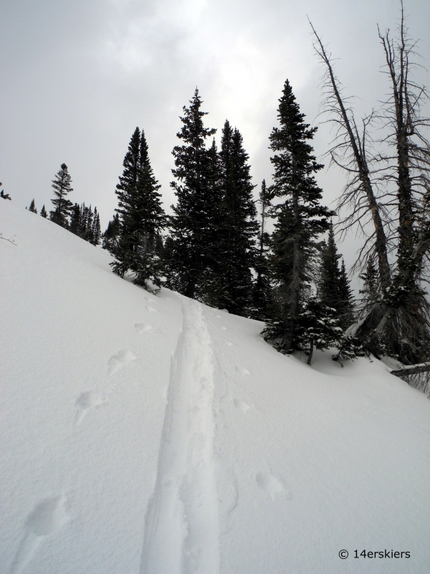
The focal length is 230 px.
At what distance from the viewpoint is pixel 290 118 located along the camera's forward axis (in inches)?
392

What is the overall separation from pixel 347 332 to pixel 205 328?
19.6 ft

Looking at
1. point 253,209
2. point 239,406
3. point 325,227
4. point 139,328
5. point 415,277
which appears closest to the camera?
point 239,406

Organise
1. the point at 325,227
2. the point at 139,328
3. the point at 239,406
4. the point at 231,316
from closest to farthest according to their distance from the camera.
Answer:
1. the point at 239,406
2. the point at 139,328
3. the point at 325,227
4. the point at 231,316

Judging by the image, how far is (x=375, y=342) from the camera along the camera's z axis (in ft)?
27.7

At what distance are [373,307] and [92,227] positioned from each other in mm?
72707

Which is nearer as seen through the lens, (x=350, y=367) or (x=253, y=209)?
(x=350, y=367)

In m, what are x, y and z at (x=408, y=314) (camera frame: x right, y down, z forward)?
(6.41, 0.92, 7.50)

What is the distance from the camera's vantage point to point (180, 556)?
1705mm

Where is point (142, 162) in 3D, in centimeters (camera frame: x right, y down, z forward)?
(-687, -1174, 2131)

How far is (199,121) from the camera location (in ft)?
46.1

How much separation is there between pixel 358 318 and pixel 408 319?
1490 millimetres

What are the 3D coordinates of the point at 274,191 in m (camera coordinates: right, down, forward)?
(2.60, -4.17, 9.91)

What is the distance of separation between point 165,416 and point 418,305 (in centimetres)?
900

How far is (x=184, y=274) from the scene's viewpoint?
13.1 metres

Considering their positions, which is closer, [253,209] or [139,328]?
[139,328]

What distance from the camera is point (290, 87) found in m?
10.5

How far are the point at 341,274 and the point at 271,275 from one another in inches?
981

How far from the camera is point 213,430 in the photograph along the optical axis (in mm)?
2912

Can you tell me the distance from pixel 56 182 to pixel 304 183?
3756 cm

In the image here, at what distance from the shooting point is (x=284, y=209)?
9.51 metres

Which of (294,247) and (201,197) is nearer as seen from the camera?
(294,247)

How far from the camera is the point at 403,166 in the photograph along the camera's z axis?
27.9 ft
